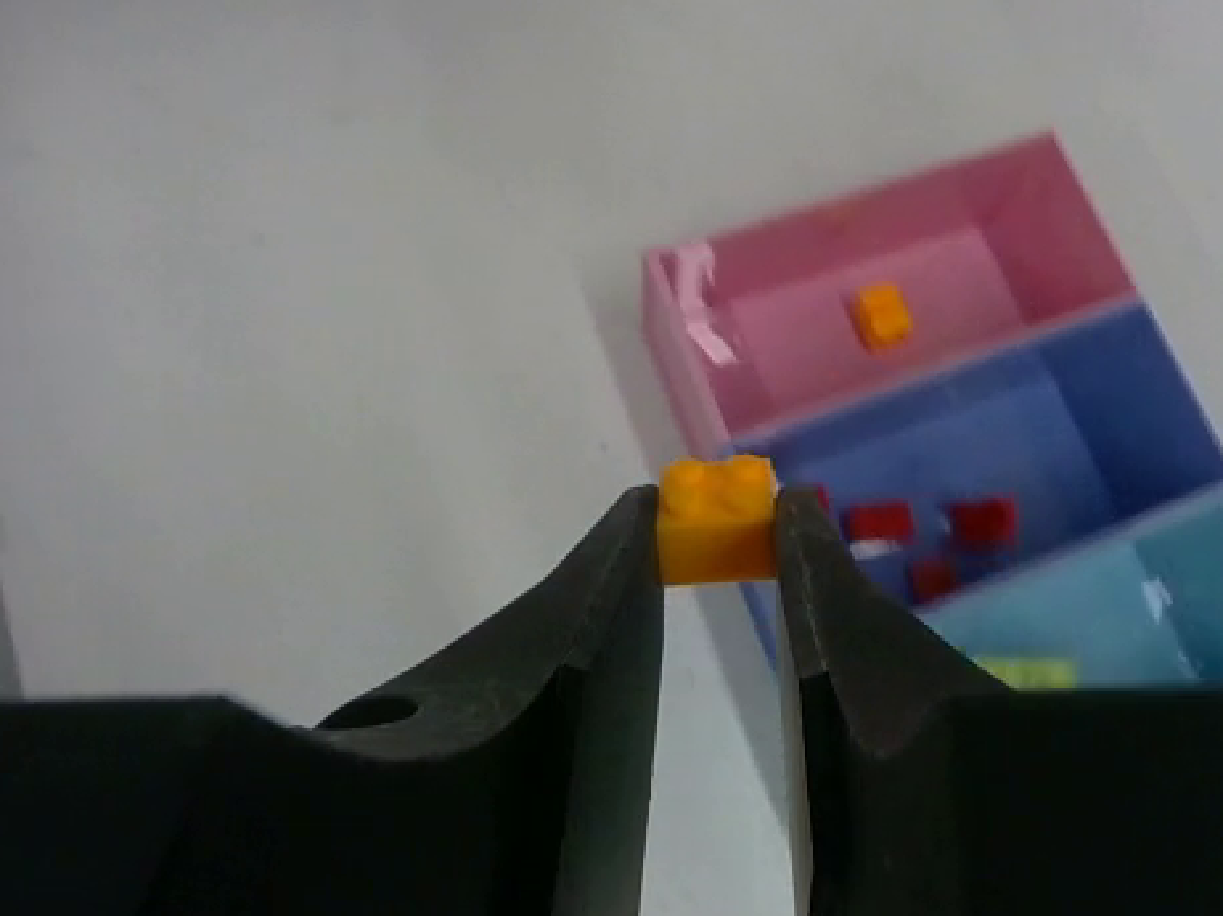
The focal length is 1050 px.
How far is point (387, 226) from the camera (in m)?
0.427
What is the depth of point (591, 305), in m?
0.427
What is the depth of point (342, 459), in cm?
39.4
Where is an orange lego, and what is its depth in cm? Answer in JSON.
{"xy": [882, 313], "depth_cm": 42.1}
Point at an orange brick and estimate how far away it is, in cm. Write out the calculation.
Pixel: (716, 512)
Edge pixels: (716, 461), (716, 581)
Apparent span = 581 - 461 = 120 px
Actual span ~ 1.6 cm
Distance = focal length * actual span / apparent span = 1050 * 1.6 / 120 = 14.0 cm
